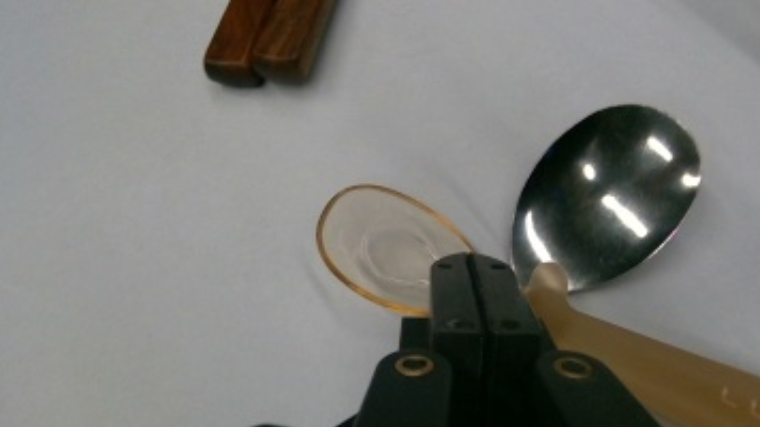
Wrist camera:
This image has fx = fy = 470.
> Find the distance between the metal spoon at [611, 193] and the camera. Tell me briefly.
About 0.112 m.
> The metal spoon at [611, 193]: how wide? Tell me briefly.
Just about 0.043 m.
